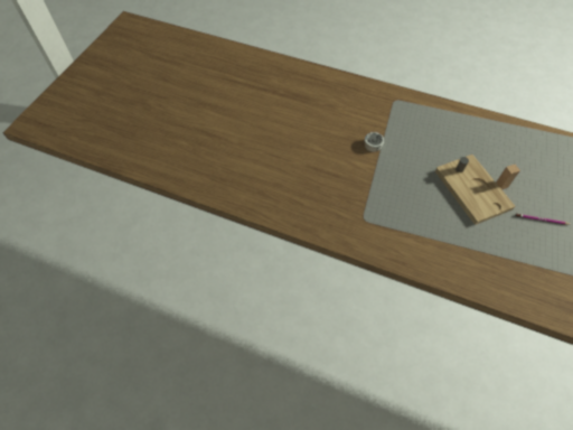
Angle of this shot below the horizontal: 58 degrees
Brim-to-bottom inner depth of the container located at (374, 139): 0.02 meters
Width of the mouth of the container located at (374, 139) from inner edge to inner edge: 0.04 meters
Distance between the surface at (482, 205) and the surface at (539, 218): 0.12 meters
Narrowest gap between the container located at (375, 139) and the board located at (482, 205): 0.13 meters
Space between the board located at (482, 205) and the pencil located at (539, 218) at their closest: 0.01 meters
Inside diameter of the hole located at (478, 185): 0.04 meters
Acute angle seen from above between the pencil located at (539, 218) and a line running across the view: 12 degrees
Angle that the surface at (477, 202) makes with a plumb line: 90 degrees
